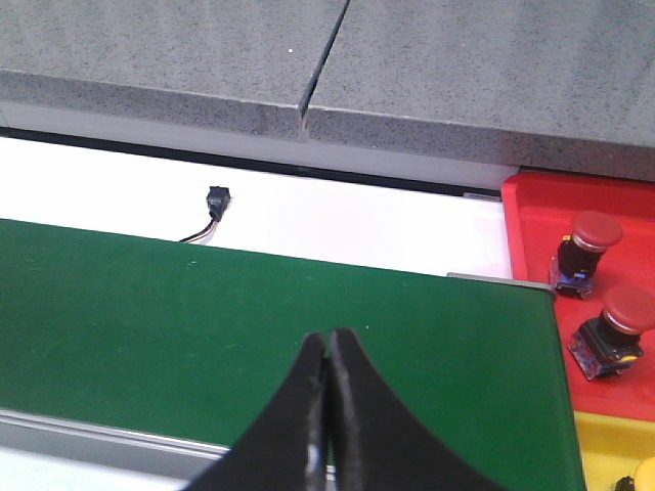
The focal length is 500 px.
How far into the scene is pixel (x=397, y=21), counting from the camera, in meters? 0.626 meters from the camera.
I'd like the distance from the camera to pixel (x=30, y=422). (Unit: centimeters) 30.8 centimeters from the camera.
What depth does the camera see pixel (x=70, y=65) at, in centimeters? I'd estimate 53.2 centimeters.
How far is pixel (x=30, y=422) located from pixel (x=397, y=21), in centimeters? roughly 56.1 centimeters
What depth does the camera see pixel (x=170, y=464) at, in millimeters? Somewhere near 324 millimeters.
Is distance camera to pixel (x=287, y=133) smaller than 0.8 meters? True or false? true
